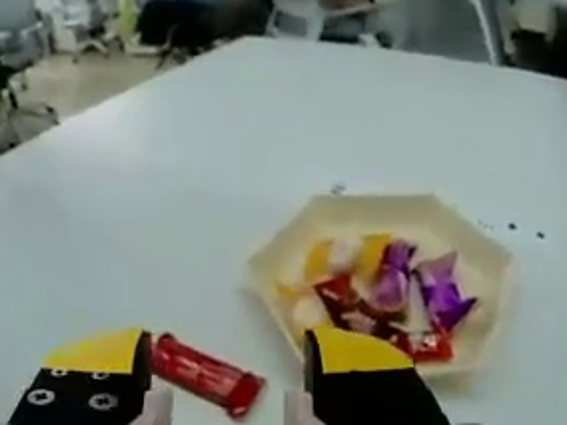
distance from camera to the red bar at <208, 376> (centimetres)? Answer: 27.0 cm.
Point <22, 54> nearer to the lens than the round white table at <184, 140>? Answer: No.
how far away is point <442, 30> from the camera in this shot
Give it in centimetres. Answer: 133.6 cm.
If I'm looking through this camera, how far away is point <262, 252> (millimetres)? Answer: 344 mm.
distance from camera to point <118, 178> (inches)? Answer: 19.6 in.
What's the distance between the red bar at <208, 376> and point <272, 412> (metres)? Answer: 0.049 m.
